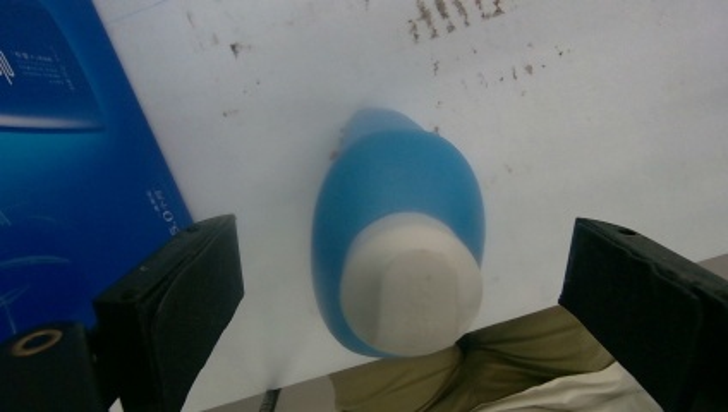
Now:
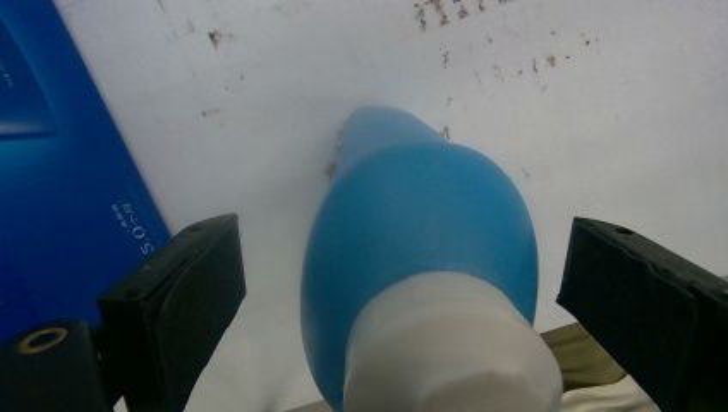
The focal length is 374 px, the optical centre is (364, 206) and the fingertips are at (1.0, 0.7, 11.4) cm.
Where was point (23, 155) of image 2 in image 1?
[76, 147]
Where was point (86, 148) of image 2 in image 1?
[126, 143]
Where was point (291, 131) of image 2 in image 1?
[299, 129]
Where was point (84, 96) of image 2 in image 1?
[124, 99]
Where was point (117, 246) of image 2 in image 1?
[148, 228]
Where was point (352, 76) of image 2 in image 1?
[354, 82]
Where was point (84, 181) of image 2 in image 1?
[125, 170]
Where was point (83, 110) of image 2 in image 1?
[123, 111]
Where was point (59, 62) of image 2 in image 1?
[105, 70]
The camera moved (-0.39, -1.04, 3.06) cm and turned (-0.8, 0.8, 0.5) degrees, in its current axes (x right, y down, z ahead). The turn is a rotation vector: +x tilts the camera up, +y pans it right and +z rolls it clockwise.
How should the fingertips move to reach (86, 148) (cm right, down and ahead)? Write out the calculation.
Match in image 1: (126, 143)
Lens distortion: small
Corrected for the turn = (126, 143) rotated by (0.8, -0.8, -0.5) degrees = (117, 139)
Disparity in x = 117 - 86 = 31 px
Pixels from centre = 117 - 364 = -247 px
Depth = (focal length * move right - pixels from centre * move ahead) / disparity = (374 * (-0.39) - (-247) * 3.06) / 31 = (-145.86 - (-755.82)) / 31 = 609.96 / 31 = 19.7 cm
Right of the camera ≈ -14.8 cm
Down from the camera ≈ -3.1 cm
From the fingertips = (right, down, depth) - fingertips = (-14.8, -3.1, 19.7) - (1.0, 0.7, 11.4) = (-15.8, -3.8, 8.3) cm
Between the fingers? no
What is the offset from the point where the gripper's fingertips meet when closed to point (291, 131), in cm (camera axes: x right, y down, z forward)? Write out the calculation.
Match in image 1: (299, 129)
Lens distortion: small
Corrected for the turn = (299, 129) rotated by (0.8, -0.8, -0.5) degrees = (293, 124)
Disparity in y = 124 - 131 = -7 px, too small to triangulate
Depth ≈ 22.5 cm
Right of the camera = (x - centre x) * depth / focal length = (291 - 364) * 22.5 / 374 = -4.4 cm
Down from the camera = (y - centre y) * depth / focal length = (131 - 206) * 22.5 / 374 = -4.5 cm
From the fingertips = (right, down, depth) - fingertips = (-4.4, -4.5, 22.5) - (1.0, 0.7, 11.4) = (-5.4, -5.2, 11.1) cm
Between the fingers? no
